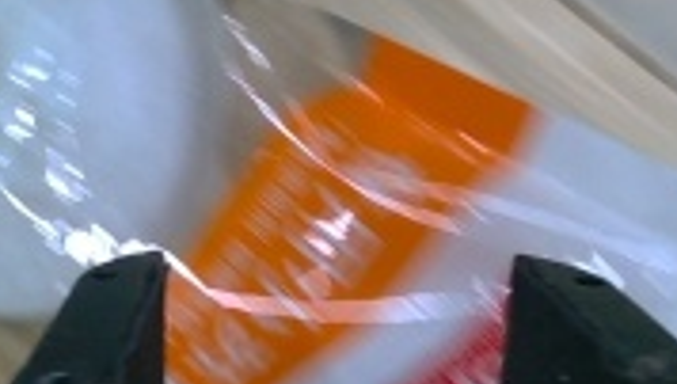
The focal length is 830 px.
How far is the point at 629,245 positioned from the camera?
182mm

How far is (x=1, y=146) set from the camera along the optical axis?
17.2cm

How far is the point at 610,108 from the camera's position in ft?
0.664

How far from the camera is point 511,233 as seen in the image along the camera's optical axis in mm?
175

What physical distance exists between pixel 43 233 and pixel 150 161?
0.026 metres

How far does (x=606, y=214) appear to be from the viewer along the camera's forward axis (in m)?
0.186

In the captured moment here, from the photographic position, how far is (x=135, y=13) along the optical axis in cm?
18.1

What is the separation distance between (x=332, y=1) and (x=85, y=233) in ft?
0.321

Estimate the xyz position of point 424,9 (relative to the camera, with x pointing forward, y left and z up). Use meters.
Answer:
(0.222, -0.021, 0.047)

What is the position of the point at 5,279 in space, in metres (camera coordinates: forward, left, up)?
(0.160, 0.067, -0.018)

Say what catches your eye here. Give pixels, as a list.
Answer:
- bag [344,294]

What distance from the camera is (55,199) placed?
0.166 m

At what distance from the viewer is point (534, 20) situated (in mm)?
217
